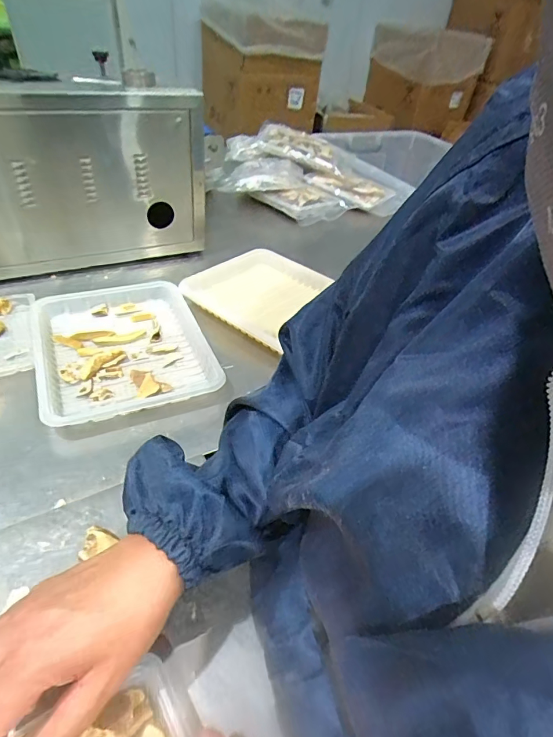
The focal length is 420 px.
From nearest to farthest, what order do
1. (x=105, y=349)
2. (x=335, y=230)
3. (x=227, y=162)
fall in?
(x=105, y=349), (x=335, y=230), (x=227, y=162)

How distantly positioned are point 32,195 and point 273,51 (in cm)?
174.1

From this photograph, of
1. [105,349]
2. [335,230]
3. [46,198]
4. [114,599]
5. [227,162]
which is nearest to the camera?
[114,599]

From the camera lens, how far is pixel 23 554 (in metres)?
0.358

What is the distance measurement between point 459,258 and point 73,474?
1.334 feet

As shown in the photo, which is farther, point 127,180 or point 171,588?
point 127,180

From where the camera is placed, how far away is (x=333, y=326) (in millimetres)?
322

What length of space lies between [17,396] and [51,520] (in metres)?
0.189

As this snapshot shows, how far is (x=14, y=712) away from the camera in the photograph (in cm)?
22.4

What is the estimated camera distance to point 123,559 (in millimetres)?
267

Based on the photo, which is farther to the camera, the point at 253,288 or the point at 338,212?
the point at 338,212

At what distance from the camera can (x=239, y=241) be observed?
90.7 centimetres

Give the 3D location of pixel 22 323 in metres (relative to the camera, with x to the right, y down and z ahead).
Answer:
(-0.354, -0.064, 0.591)

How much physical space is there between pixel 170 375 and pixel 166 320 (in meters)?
0.114

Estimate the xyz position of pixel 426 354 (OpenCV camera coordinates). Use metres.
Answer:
(0.065, -0.006, 0.182)

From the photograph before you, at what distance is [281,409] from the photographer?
349 millimetres

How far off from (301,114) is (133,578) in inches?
97.84

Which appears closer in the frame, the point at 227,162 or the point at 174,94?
the point at 174,94

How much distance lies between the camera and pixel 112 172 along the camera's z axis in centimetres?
64.7

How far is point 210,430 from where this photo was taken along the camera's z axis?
49.4 centimetres

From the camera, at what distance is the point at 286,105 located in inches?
82.73

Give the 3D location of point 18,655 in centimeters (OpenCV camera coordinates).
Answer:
(-14.0, 15.6, 23.1)

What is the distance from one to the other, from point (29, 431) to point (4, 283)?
0.327 meters
